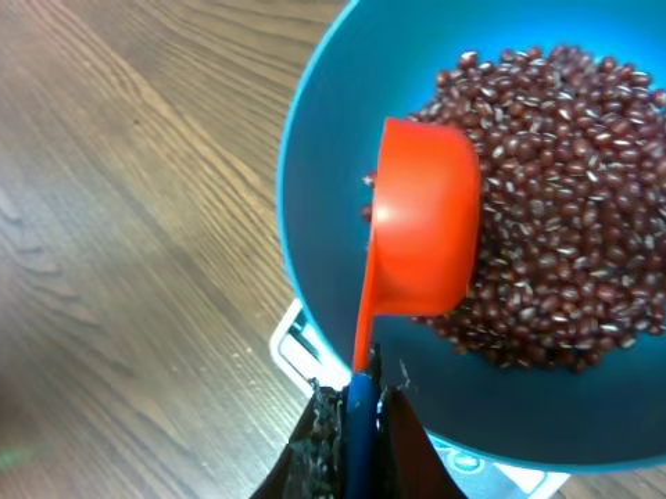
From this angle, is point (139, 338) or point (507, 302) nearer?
point (507, 302)

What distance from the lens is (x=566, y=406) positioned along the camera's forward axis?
141 millimetres

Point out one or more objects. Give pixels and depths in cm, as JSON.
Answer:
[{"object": "bowl", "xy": [600, 402], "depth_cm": 13.7}, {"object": "red scoop", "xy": [418, 221], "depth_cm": 11.8}]

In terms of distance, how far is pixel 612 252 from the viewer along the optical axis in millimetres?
153

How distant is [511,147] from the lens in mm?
168

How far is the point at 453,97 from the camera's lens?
18.8cm

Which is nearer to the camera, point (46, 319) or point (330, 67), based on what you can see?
point (330, 67)

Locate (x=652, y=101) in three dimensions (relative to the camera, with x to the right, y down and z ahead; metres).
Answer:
(0.119, -0.055, 0.156)

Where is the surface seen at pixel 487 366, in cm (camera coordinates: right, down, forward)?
(5.9, 4.5, 16.8)

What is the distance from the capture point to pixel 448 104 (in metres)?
0.187

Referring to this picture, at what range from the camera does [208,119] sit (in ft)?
1.039

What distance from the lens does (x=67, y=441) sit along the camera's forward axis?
35.5 cm

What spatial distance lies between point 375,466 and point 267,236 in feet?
0.730

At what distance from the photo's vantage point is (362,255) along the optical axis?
0.186m

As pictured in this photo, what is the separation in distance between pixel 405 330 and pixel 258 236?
14.2 centimetres

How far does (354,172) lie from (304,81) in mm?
45

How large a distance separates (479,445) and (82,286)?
332 mm

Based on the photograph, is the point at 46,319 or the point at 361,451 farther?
the point at 46,319
